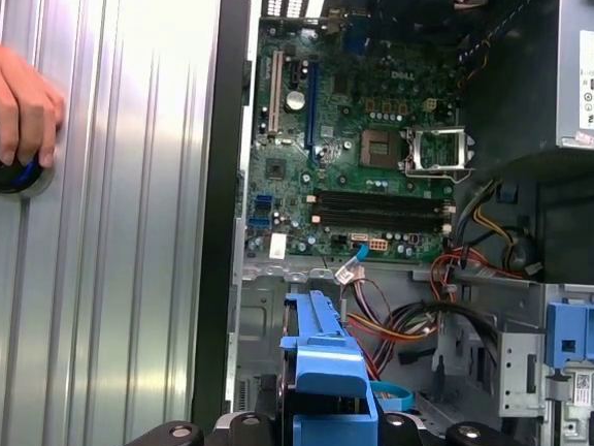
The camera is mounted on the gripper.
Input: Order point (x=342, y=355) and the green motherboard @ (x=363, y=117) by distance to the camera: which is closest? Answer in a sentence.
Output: Pretty sure it's point (x=342, y=355).
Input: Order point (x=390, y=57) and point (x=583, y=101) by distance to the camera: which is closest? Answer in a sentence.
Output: Pretty sure it's point (x=583, y=101).
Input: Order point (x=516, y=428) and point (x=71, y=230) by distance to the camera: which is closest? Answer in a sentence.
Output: Pretty sure it's point (x=516, y=428).
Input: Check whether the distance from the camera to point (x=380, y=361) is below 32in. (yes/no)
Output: yes
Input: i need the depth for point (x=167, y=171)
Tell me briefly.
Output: Close to 17.1in.
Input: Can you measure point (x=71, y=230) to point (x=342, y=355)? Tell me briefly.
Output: 15.5in or so.
